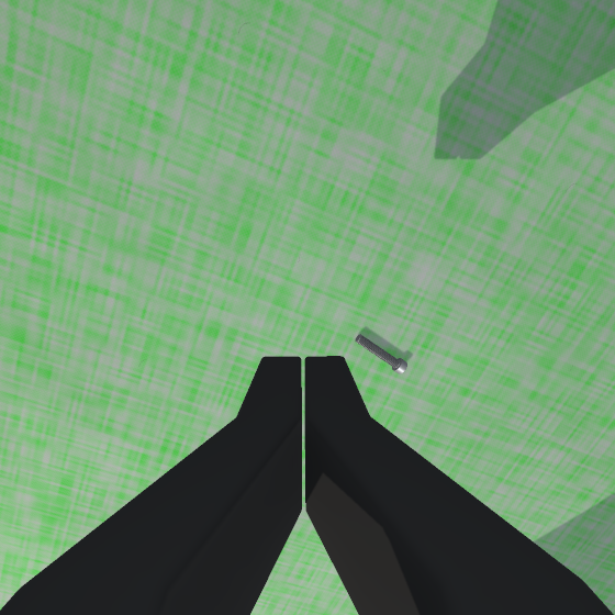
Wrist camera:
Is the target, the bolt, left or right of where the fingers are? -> right
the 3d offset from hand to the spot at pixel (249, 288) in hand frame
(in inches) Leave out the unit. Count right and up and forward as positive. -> (-1.1, 0.0, 3.9)
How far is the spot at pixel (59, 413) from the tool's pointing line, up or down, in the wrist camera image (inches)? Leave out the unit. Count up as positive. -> -2.8
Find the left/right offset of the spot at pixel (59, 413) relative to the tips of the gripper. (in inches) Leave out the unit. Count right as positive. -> -5.4
